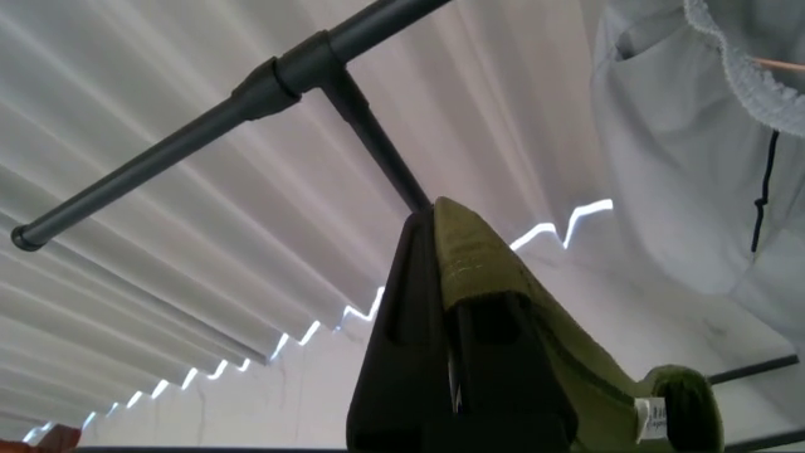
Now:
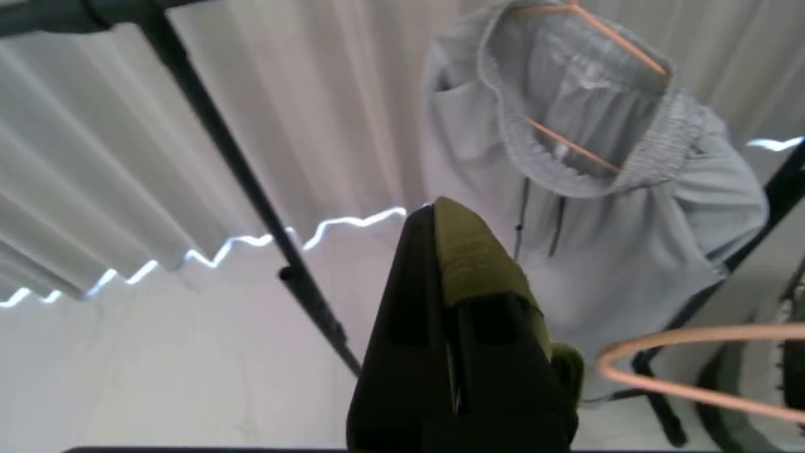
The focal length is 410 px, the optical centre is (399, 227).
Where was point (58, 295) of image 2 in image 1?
[248, 362]
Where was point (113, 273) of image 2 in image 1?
[287, 337]
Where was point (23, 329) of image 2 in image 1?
[228, 397]
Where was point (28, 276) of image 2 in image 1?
[224, 351]
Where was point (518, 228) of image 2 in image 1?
[760, 203]
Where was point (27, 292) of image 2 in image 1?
[226, 364]
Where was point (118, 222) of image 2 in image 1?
[284, 290]
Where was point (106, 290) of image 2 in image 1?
[283, 353]
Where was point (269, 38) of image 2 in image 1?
[385, 86]
